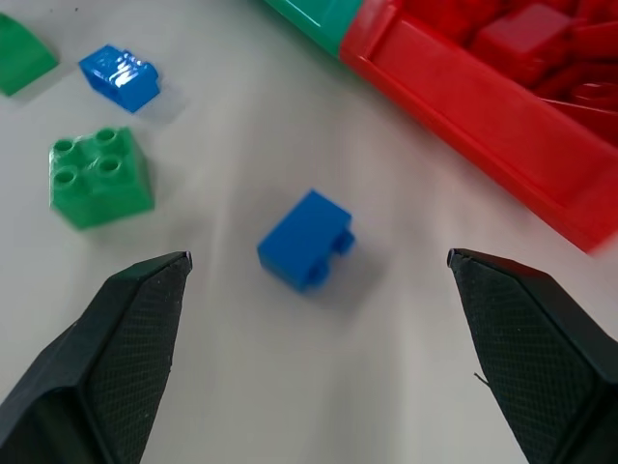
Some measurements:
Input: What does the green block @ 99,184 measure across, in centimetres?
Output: That'd be about 3.8 centimetres.
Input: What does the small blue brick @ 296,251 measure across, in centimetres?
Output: That'd be about 2.2 centimetres.
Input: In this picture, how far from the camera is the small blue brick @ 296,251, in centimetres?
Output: I'd estimate 13.3 centimetres.
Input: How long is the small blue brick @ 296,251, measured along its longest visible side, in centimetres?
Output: Probably 3.3 centimetres.
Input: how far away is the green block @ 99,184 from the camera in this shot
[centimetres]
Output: 14.6 centimetres or so.
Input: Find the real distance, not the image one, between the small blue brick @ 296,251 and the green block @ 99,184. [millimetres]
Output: approx 81 millimetres
